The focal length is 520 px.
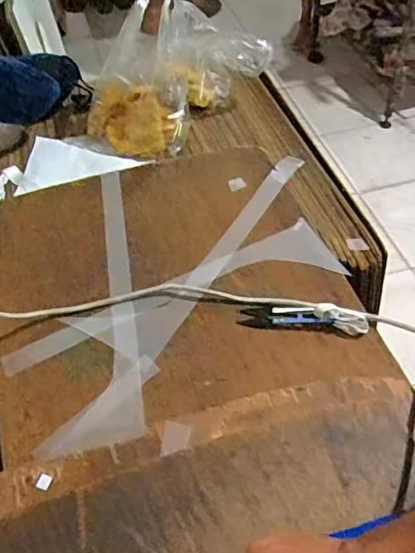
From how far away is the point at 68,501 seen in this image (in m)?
0.514

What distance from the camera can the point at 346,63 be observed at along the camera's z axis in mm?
2430

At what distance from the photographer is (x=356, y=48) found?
2.342 m

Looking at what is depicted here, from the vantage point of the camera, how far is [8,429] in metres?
0.573

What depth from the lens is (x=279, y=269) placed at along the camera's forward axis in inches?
27.16

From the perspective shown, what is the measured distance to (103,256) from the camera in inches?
28.10

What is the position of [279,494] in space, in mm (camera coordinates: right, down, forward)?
(71, 215, 501)

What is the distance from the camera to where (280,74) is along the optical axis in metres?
2.614

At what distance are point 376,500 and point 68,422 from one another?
332mm

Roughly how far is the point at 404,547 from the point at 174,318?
0.395 m

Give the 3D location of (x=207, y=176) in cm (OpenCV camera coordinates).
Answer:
(0.1, -15.1, 79.7)

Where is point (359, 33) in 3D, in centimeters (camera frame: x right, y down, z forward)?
(66.9, -106.3, 233.5)

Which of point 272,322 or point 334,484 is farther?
point 272,322

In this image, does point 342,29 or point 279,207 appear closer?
point 279,207

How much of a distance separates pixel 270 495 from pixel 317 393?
0.411ft

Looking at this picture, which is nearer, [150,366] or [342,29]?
[150,366]

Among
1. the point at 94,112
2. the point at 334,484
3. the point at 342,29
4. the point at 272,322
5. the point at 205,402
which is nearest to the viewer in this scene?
the point at 334,484

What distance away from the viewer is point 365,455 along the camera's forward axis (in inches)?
20.38

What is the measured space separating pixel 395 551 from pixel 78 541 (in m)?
0.316

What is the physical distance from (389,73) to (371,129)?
0.786 feet

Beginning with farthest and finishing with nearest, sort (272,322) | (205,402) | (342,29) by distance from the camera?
(342,29) → (272,322) → (205,402)

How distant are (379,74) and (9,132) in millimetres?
1869

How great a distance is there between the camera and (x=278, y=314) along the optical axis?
638mm
